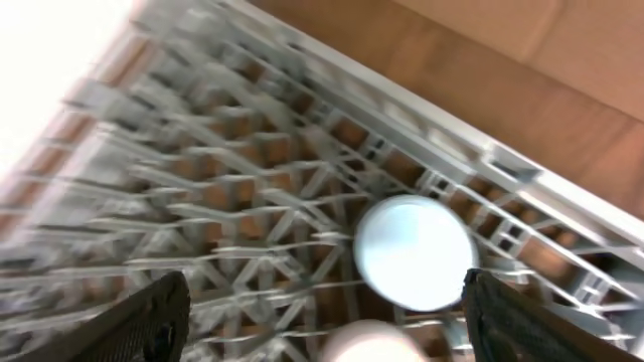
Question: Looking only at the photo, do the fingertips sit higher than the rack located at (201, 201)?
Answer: No.

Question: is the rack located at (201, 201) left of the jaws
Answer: yes

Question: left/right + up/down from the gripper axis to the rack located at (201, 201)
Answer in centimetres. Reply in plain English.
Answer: The alignment correction needed for the rack located at (201, 201) in the gripper's own frame is 12.2 cm to the left and 8.9 cm down.

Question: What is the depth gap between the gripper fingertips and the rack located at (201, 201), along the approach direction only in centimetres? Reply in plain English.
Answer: Projected onto the approach axis, the distance from the fingertips to the rack located at (201, 201) comes to 22.4 cm.

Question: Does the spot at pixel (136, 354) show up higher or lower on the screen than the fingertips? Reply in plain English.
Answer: The spot at pixel (136, 354) is lower in the photo.

